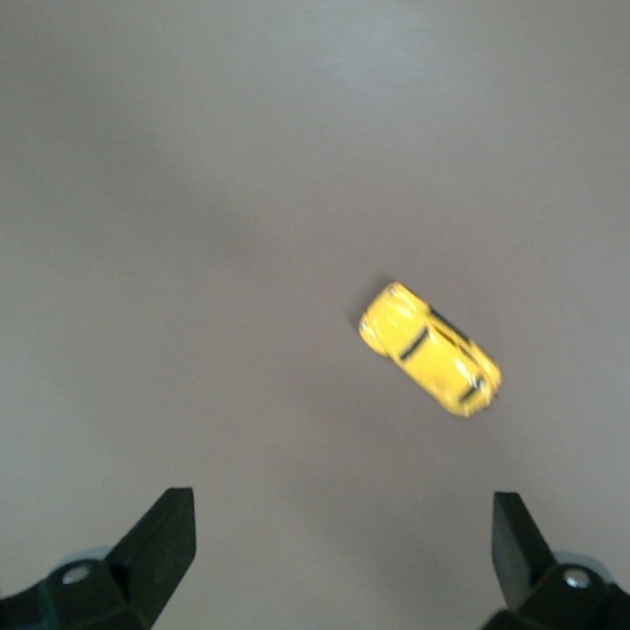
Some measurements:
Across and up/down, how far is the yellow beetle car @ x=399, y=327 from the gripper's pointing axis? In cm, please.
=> 2.5 centimetres right / 3.2 centimetres up
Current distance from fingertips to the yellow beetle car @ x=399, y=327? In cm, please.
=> roughly 18.3 centimetres
